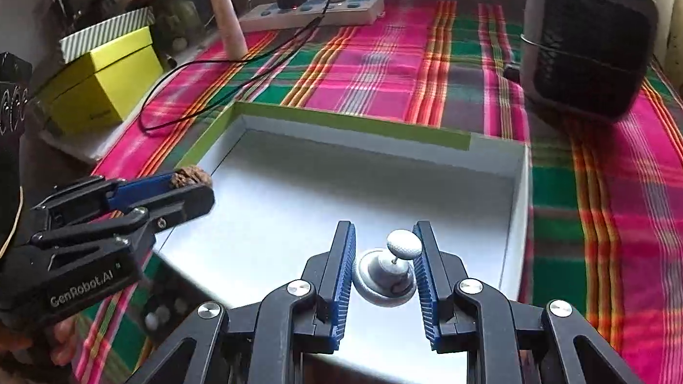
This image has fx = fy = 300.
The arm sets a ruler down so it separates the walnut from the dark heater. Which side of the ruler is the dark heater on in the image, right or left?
right
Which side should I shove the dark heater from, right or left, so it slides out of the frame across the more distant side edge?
right
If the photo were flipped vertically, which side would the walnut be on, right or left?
left
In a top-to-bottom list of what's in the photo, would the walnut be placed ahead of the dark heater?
no
